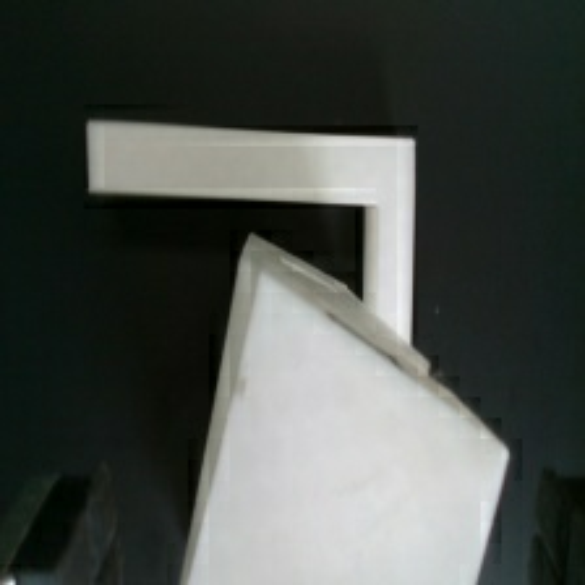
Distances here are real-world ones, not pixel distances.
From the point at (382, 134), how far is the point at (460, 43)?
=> 5.7 cm
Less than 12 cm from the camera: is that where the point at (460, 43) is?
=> nope
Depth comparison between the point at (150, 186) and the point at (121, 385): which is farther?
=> the point at (121, 385)
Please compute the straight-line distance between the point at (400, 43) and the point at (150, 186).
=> 15.3 cm
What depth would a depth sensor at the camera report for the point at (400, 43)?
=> 25.0 cm
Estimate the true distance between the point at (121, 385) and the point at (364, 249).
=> 15.2 cm
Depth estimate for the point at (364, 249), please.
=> 24.3 cm
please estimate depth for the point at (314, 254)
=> 25.2 cm
